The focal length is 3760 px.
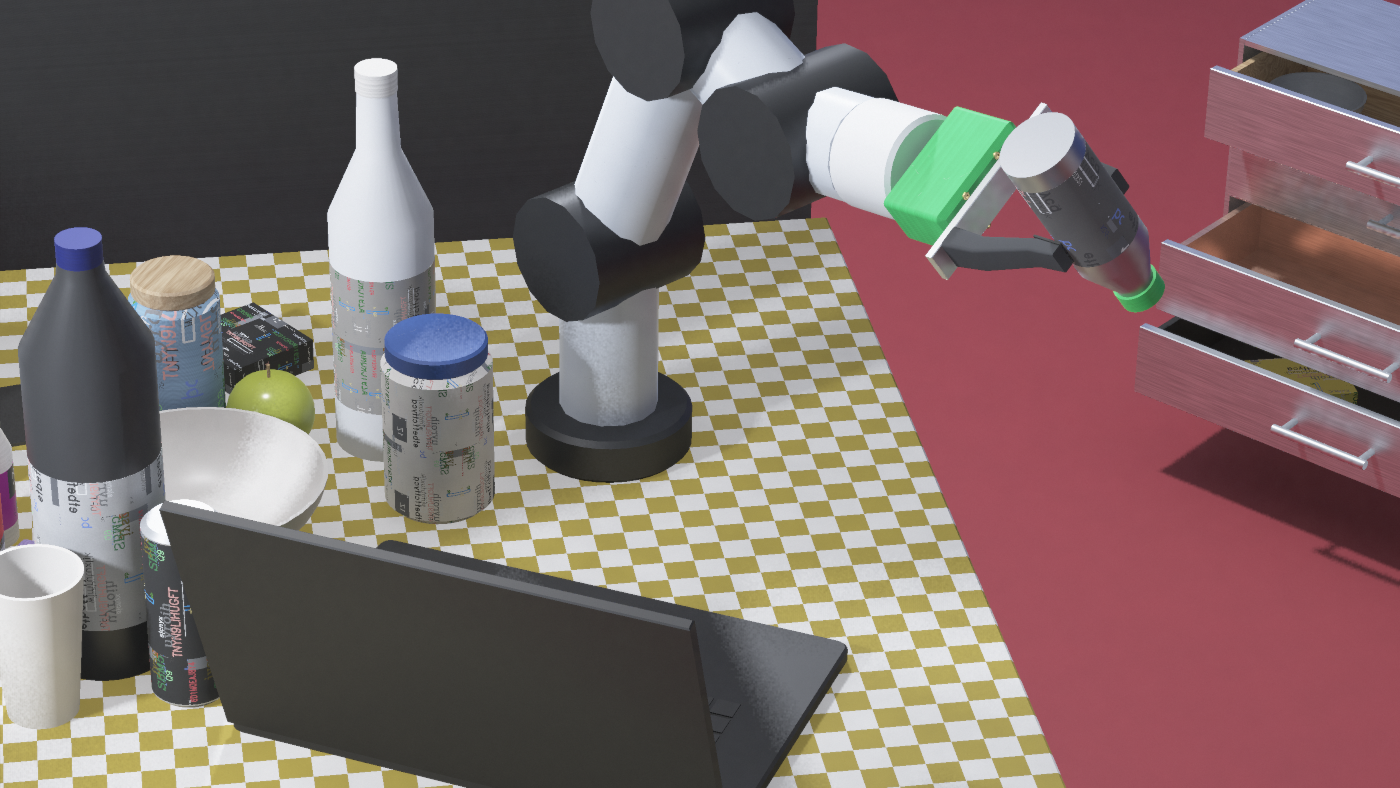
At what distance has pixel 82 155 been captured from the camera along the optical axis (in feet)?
10.152

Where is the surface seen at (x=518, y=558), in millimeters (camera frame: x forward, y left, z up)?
(2650, 128, -116)

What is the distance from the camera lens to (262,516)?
2683 millimetres

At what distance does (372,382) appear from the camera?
272.7 centimetres

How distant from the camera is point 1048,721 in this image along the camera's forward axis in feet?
13.144

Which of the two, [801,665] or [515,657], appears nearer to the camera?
[515,657]

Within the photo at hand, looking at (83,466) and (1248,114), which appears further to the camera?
(1248,114)

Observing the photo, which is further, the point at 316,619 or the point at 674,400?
the point at 674,400

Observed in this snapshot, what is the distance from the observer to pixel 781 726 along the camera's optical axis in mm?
2456

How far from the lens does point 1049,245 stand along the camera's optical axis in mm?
2316

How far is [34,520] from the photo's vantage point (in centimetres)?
247.8

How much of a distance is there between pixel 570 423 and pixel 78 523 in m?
0.432

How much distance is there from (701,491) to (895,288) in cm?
213.1

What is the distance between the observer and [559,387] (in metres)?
2.788

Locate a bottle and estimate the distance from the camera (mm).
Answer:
(1082, 208), 2284 mm

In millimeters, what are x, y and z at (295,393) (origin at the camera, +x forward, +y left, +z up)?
(2741, 295, 0)

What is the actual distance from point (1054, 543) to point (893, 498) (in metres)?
1.612

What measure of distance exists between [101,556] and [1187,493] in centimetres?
217.4
